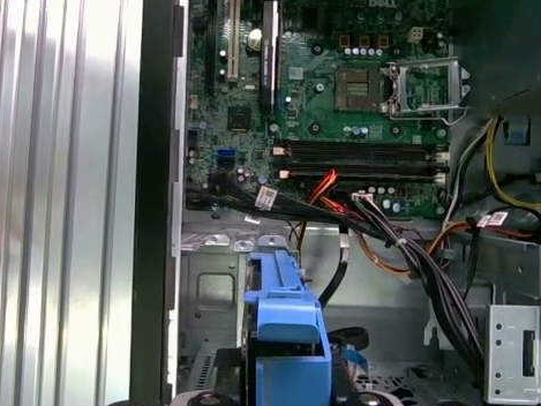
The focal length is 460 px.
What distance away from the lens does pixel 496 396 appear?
11.31 inches

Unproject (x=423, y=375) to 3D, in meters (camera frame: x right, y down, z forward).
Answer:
(0.143, 0.161, 0.436)

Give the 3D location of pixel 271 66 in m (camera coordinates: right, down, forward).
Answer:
(0.001, -0.107, 0.355)

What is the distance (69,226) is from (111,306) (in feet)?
0.283

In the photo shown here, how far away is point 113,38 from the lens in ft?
1.426

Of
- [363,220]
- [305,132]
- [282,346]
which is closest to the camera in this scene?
[282,346]

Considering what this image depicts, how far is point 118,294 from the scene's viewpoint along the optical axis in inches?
17.13

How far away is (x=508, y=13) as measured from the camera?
34.5 cm

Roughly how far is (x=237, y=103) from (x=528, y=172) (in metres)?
0.286

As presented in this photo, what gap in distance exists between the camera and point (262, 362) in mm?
126

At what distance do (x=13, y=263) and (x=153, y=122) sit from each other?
0.268 m

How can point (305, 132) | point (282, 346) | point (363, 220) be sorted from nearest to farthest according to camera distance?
point (282, 346), point (363, 220), point (305, 132)

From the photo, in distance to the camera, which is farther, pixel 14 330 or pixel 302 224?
pixel 14 330

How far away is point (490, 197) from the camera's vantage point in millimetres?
437

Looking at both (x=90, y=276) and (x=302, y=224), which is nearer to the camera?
(x=302, y=224)

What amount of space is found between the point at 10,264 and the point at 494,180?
0.455 meters

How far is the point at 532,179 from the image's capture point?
44.1 cm

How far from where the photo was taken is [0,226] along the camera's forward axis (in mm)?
432

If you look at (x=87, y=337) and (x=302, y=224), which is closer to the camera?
(x=302, y=224)

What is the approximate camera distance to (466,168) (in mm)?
437

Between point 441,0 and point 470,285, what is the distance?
264 mm

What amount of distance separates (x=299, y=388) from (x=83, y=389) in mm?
385

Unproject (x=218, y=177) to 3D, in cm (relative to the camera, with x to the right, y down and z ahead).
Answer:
(-4.3, -2.2, 37.8)
